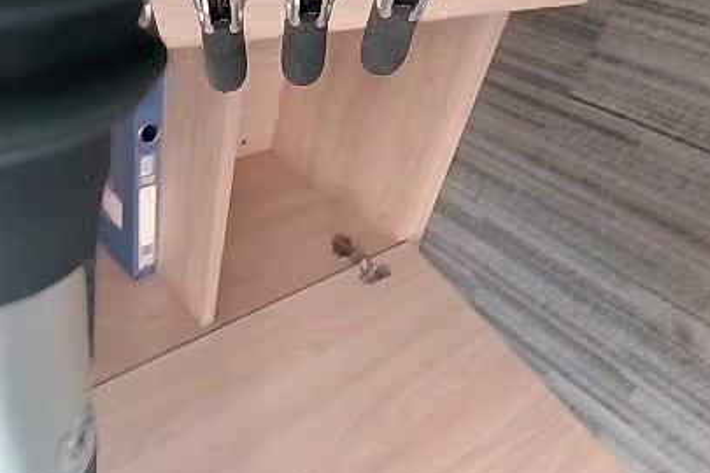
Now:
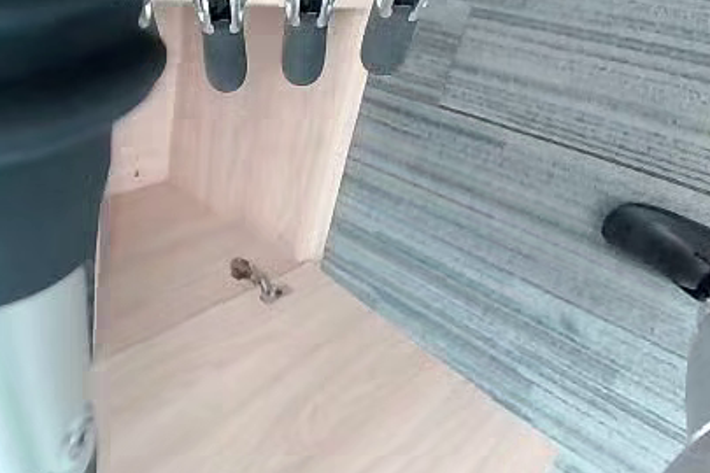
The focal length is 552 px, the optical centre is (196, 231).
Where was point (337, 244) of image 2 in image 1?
[440, 227]
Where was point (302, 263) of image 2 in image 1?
[401, 243]
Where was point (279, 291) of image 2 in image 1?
[378, 272]
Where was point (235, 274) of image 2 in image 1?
[337, 250]
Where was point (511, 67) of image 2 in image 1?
[657, 61]
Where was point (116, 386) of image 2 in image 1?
[222, 359]
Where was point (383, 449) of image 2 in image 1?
[471, 437]
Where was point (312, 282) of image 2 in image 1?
[411, 265]
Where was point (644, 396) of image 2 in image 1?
out of view
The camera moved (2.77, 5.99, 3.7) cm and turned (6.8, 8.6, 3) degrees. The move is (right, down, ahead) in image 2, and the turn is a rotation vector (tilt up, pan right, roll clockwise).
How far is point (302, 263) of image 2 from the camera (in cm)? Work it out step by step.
In image 1: (401, 243)
Lens distortion: small
With the camera's turn undone = (401, 243) rotated by (-6.8, -8.6, -3) degrees = (314, 299)
Disparity in y = 299 − 263 = 36 px
Pixels from centre = 299 − 231 = 68 px
Depth = (focal length × move down − pixels from centre × move ahead) ÷ disparity = (552 × 5.99 − 68 × 3.7) ÷ 36 = (3306.48 − 251.6) ÷ 36 = 3054.88 ÷ 36 = 84.9 cm
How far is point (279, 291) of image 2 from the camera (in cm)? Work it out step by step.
In image 1: (378, 272)
Lens distortion: small
With the camera's turn undone = (378, 272) rotated by (-6.8, -8.6, -3) degrees = (295, 329)
Disparity in y = 329 − 291 = 38 px
Pixels from centre = 329 − 231 = 98 px
Depth = (focal length × move down − pixels from centre × move ahead) ÷ disparity = (552 × 5.99 − 98 × 3.7) ÷ 38 = (3306.48 − 362.6) ÷ 38 = 2943.88 ÷ 38 = 77.5 cm
